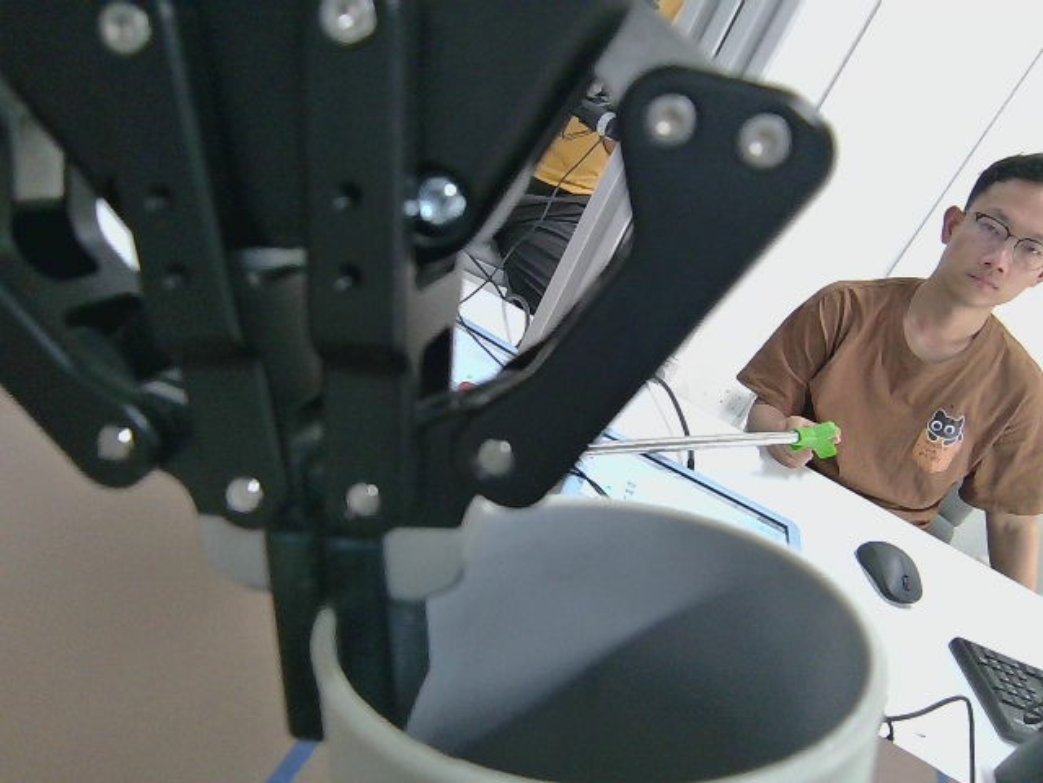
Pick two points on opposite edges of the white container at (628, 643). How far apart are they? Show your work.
Actual span ≈ 8.6 cm
Opposite edges: (313, 640), (877, 640)
Span in pixels = 877 - 313 = 564 px
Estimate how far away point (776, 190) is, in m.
0.081
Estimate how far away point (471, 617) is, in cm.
15.3
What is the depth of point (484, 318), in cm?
121.0
